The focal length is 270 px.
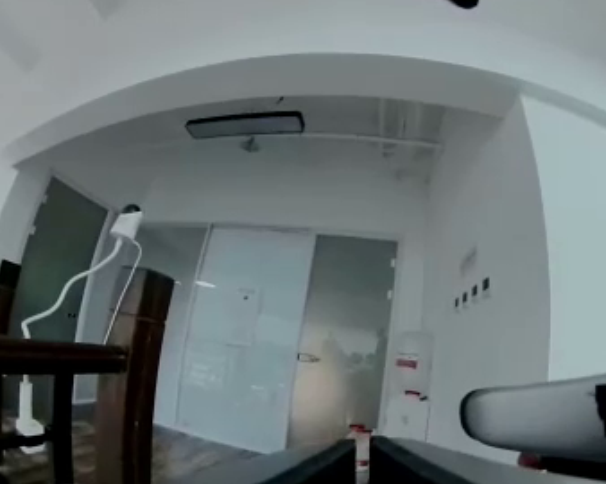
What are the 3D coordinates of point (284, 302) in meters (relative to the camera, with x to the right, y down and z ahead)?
(-0.195, 0.579, 2.641)

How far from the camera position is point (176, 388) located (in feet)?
8.341

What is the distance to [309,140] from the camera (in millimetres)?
3286

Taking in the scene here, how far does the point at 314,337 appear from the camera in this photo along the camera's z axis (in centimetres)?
244.7

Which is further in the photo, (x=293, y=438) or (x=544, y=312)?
(x=293, y=438)

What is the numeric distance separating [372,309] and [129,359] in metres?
2.100

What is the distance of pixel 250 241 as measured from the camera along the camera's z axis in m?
2.998

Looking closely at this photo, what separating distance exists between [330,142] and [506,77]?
2537mm

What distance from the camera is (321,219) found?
9.403 ft

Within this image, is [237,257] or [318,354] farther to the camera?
[237,257]

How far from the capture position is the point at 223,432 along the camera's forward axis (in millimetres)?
2252

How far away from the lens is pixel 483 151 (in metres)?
1.183

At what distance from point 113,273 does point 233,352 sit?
1939mm

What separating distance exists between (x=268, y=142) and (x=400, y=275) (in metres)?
2.202

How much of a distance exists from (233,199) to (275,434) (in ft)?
8.279

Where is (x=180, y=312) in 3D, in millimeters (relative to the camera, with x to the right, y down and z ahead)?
(-1360, 713, 2864)

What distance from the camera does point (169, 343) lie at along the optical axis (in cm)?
275.8

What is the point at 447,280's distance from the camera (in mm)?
1539

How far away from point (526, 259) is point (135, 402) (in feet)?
4.290

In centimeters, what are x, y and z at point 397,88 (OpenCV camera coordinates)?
(33.7, -61.9, 100.4)

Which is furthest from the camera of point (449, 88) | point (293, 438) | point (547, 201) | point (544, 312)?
point (293, 438)

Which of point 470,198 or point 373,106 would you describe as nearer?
point 470,198

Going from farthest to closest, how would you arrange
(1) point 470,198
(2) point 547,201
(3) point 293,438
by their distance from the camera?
(3) point 293,438
(1) point 470,198
(2) point 547,201
